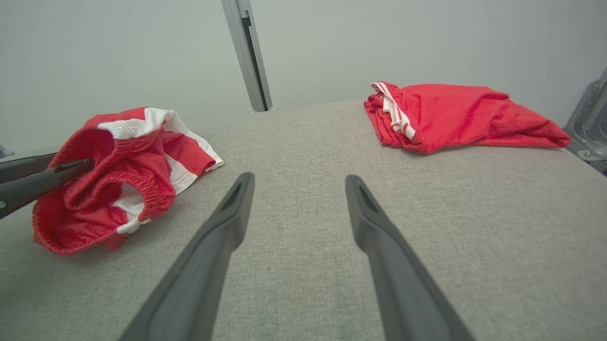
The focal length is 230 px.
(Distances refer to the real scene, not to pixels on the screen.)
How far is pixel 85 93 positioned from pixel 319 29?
722 millimetres

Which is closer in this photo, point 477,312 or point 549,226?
point 477,312

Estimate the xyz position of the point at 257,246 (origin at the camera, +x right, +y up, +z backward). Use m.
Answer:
(-0.037, -0.066, -0.193)

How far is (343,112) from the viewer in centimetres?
37.2

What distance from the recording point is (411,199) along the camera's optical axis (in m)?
0.212

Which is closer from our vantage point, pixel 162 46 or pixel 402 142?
pixel 402 142

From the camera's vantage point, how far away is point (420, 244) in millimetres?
179

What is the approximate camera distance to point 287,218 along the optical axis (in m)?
0.210

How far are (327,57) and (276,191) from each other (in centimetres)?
51.4

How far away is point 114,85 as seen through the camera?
66.9 cm

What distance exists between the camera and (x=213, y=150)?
0.296m

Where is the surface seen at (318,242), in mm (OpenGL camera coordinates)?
(13, -61, -190)

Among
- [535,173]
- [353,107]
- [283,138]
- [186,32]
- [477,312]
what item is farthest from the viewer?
[186,32]

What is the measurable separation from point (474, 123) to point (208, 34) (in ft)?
2.031

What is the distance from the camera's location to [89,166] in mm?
197

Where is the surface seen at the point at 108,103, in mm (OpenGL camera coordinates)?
(-599, 201, -704)

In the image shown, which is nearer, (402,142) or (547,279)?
(547,279)

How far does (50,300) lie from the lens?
0.179m

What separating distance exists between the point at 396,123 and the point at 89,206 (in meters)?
0.323

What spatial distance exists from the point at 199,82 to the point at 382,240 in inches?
28.47

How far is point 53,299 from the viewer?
0.180m

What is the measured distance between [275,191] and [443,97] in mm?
257

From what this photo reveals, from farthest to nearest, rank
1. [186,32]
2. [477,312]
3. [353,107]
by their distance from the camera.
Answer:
1. [186,32]
2. [353,107]
3. [477,312]
